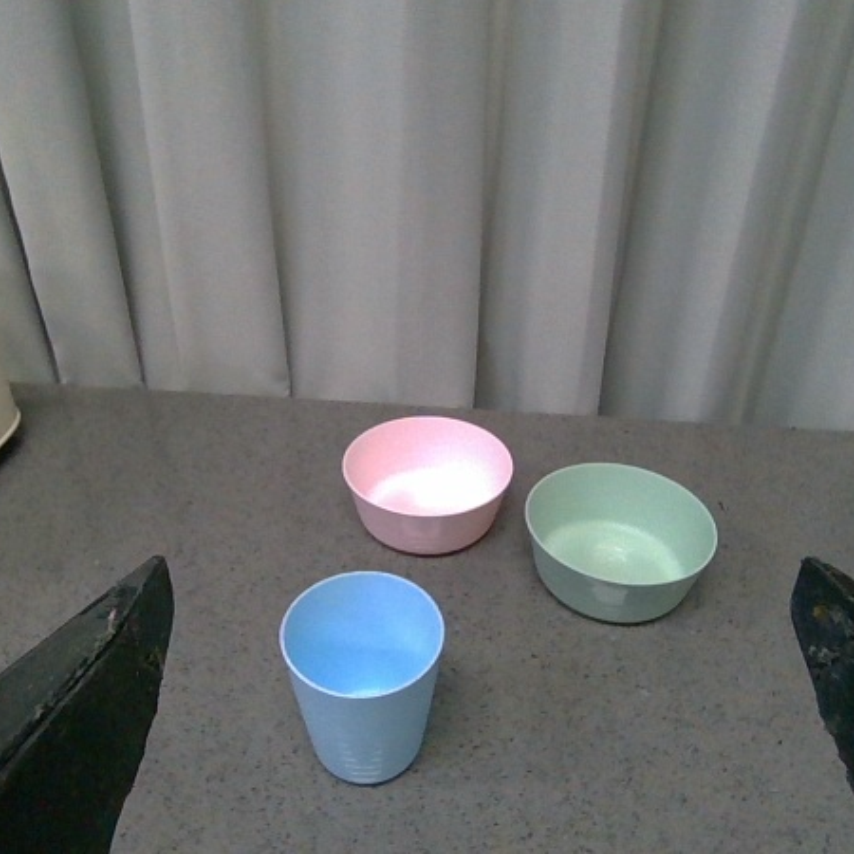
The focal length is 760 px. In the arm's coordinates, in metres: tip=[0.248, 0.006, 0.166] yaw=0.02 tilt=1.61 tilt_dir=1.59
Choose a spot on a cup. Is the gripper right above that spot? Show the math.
Cup: pixel (359, 636)
Going straight down, the gripper lands: below the picture
Offset right in the picture ≈ -0.040 m
Offset up in the picture ≈ 0.220 m
Picture right, in the arm's axes = (cos(yaw), sin(yaw)) = (cos(0.02), sin(0.02)) = (1.000, 0.020)
Picture up, in the arm's axes = (-sin(yaw), cos(yaw)) = (-0.020, 1.000)
Move = offset right · picture right + offset up · picture up = -0.040 · (1.000, 0.020) + 0.220 · (-0.020, 1.000) = (-0.044, 0.219) m
Target = tip + move = (0.248, 0.006) + (-0.044, 0.219) = (0.204, 0.225) m
Length of the move = √((-0.044)² + 0.219²) = 0.223 m
Lined up (within 0.02 m)? 0.223 ≥ 0.02, so no
